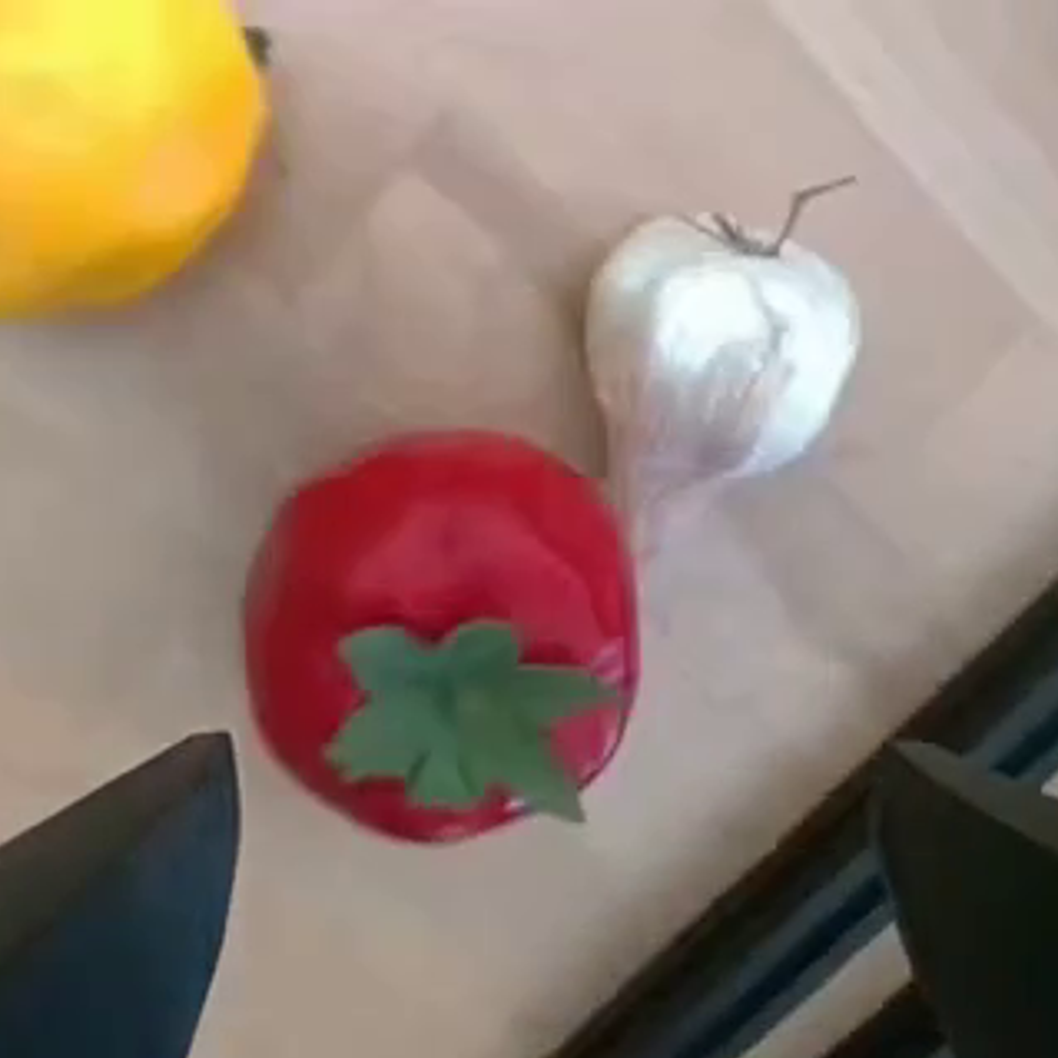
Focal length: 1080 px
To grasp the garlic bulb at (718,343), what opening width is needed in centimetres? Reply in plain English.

The physical width of the garlic bulb at (718,343) comes out to 4.2 centimeters.

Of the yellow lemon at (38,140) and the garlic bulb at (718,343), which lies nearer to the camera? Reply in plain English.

Comparing the yellow lemon at (38,140) with the garlic bulb at (718,343), the nearer to the camera is the yellow lemon.

